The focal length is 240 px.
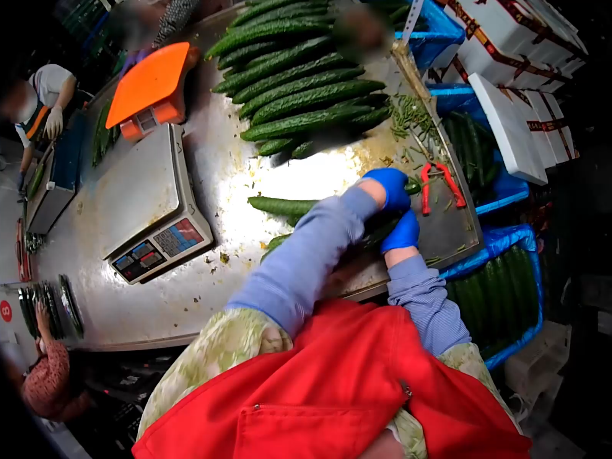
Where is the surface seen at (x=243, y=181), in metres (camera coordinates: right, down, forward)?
(-0.147, -0.111, 0.526)

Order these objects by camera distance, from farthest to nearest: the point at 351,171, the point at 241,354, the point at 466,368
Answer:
the point at 351,171
the point at 466,368
the point at 241,354

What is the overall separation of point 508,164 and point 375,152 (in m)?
0.43

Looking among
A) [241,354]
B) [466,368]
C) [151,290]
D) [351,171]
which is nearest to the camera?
[241,354]

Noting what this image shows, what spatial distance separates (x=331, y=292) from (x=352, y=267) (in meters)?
0.07

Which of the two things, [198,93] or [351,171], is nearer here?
[351,171]

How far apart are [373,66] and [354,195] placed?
1.432 ft

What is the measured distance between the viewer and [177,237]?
47.1 centimetres

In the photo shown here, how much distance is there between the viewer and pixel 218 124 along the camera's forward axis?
0.54m

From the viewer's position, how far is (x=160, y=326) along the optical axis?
0.54 m

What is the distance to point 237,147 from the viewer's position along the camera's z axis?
530 mm

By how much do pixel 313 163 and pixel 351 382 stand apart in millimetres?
438

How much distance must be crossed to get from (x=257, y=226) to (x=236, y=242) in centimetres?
6.1

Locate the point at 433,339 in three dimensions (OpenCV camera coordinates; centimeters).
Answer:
(18.3, 16.4, 28.1)

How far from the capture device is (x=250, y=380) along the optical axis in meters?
0.15

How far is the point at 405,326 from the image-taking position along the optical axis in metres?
0.26

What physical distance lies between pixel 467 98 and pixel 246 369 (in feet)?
3.21

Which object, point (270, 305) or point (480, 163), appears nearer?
point (270, 305)

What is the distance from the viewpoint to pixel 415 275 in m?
0.33

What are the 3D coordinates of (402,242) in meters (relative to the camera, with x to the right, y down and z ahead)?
(0.157, 0.021, 0.361)

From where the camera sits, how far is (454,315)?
292 mm

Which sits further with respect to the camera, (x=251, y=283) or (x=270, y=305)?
(x=251, y=283)

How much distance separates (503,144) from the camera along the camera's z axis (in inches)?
18.73
